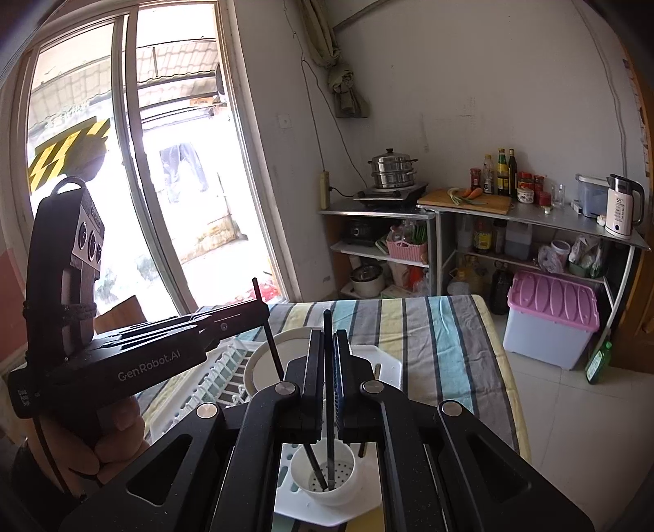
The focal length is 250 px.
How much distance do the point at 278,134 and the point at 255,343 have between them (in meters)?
1.19

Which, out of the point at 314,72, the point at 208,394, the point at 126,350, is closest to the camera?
the point at 126,350

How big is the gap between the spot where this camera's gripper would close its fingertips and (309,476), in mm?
189

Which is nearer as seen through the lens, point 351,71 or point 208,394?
point 208,394

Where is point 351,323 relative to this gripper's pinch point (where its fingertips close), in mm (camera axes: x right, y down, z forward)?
(52, 61, 373)

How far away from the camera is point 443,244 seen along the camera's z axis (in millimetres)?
1181

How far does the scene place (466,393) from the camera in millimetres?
295

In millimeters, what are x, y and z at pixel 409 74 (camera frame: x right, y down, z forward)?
(527, -1246, 1134)

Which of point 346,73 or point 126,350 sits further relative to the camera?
point 346,73

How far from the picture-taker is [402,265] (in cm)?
157.1

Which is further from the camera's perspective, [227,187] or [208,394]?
[227,187]

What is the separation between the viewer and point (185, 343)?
0.09 meters

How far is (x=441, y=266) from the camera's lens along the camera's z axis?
1212mm

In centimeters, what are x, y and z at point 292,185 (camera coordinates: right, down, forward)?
(-19.1, -51.0, 138.0)

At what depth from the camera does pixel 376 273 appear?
1.64 metres

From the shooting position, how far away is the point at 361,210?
1335 millimetres

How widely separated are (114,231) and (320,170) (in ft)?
4.05

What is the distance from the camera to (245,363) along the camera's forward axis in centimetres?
44.9

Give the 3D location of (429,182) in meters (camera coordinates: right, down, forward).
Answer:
(0.661, -0.581, 1.421)

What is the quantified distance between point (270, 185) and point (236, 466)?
139.3 centimetres

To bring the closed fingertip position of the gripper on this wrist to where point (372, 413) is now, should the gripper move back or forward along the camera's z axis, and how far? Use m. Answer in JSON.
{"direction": "back", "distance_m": 0.059}

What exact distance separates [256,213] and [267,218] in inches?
3.07

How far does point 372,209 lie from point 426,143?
600mm

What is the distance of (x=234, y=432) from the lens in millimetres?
62

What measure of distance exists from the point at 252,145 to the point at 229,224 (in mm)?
2559

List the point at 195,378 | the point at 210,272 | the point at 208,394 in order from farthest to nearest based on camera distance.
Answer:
the point at 210,272 > the point at 195,378 > the point at 208,394

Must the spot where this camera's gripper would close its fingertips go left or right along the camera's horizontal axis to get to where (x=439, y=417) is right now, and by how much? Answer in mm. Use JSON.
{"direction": "right", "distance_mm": 33}
